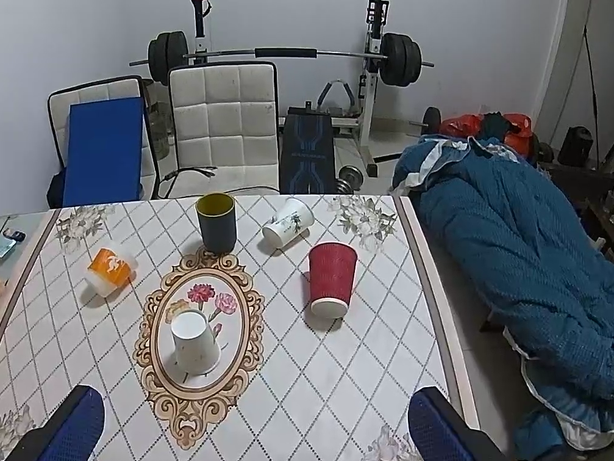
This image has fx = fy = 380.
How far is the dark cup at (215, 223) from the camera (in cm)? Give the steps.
Real size ≈ 11.6 cm
Endpoints: (214, 193), (218, 254)
Size in pixels = sqrt((218 - 214)^2 + (254 - 193)^2) = 61 px
Depth = focal length * real size / size in pixels = 380 * 11.6 / 61 = 72.3 cm
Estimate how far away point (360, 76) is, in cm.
201.7
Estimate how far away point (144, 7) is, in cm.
171.6
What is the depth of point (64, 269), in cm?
71.5
